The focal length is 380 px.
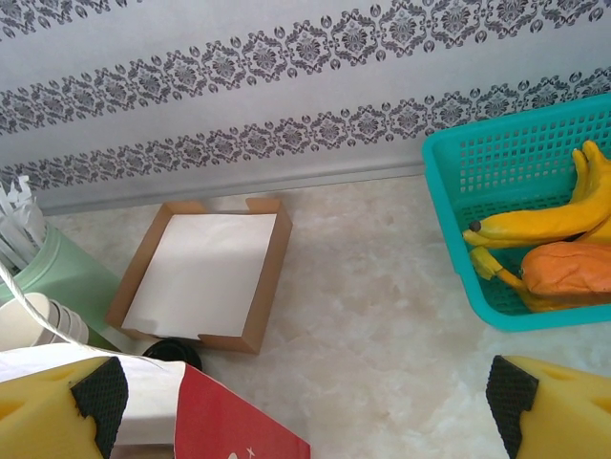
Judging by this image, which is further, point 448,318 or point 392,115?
point 392,115

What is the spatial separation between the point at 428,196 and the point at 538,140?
153 mm

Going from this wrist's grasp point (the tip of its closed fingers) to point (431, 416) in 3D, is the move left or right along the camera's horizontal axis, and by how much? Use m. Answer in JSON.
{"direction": "right", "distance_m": 0.128}

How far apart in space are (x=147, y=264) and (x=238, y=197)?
7.31 inches

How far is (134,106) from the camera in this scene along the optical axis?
580mm

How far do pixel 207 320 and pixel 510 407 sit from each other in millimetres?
438

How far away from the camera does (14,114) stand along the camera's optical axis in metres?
0.61

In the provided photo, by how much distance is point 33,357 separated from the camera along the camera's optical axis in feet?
0.76

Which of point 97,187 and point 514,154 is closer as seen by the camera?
point 514,154

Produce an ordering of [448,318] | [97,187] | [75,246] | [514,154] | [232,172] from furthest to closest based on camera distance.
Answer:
[97,187], [232,172], [75,246], [514,154], [448,318]

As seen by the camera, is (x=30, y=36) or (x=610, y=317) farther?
(x=30, y=36)

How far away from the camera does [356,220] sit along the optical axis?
55.4 cm

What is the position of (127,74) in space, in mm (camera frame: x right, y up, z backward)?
(-256, 229, -535)

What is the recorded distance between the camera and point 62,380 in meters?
0.08

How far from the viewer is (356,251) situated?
52.3cm

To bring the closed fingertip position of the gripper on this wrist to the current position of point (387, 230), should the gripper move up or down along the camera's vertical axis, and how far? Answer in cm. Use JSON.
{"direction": "up", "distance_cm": 3.9}

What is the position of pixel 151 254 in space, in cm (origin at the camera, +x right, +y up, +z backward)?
(-23.7, -3.3, -57.4)

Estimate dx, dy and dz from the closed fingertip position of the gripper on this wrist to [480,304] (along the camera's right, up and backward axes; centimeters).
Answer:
(15.3, -2.7, -23.5)

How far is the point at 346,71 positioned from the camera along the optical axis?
0.50 metres

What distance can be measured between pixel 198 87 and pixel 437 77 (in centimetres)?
33.5

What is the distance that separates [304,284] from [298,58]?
0.985ft

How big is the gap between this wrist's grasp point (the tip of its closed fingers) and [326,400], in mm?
356

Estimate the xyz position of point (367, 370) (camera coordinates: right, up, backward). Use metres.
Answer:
(0.069, -0.155, -0.423)

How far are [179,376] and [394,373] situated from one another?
0.28 metres

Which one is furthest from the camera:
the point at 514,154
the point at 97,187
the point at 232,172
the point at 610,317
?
the point at 97,187

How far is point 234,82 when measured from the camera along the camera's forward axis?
0.53 m

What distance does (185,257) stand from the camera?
21.91 inches
